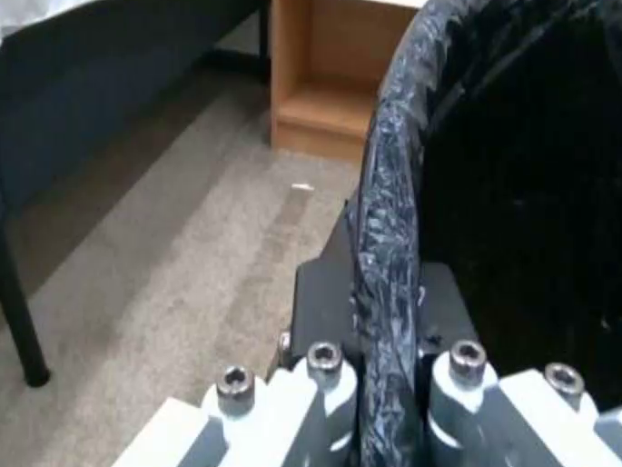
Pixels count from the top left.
depth gap point (x=304, y=104) vs point (x=6, y=420) (centimeters): 55
depth gap point (x=206, y=64) vs point (x=278, y=318) (centimeters): 74
depth gap point (x=372, y=6) vs point (x=442, y=465) (centimeters): 110
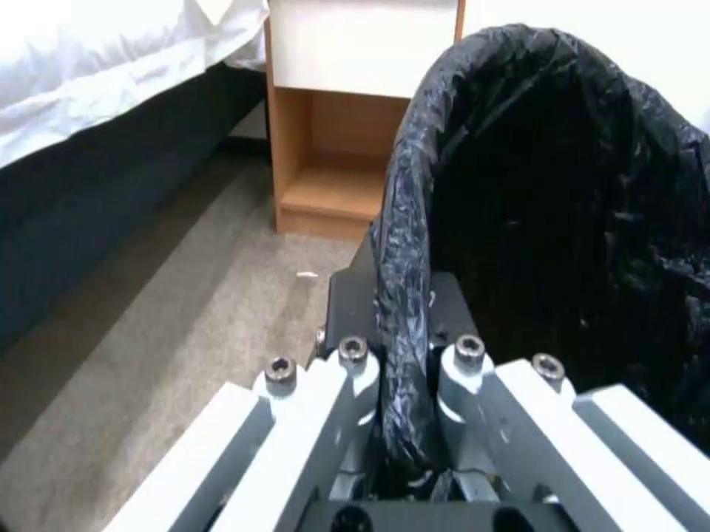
depth gap point (x=251, y=351) vs point (x=686, y=336) (centimeters): 47
depth gap point (x=331, y=128) vs point (x=651, y=292) (centimeters): 90
depth gap point (x=298, y=140) vs point (x=686, y=160) (centimeters): 79
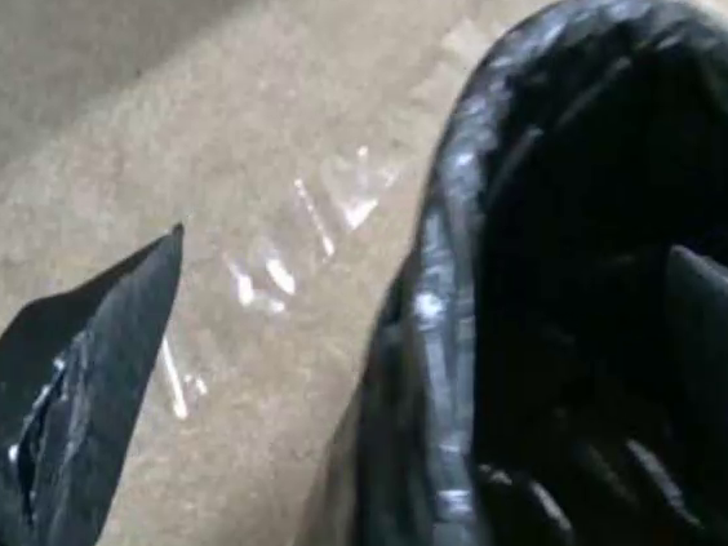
depth gap point (x=57, y=66) vs point (x=276, y=514) (centimeters): 8
depth gap point (x=349, y=151) vs point (x=35, y=158) (centimeters): 10
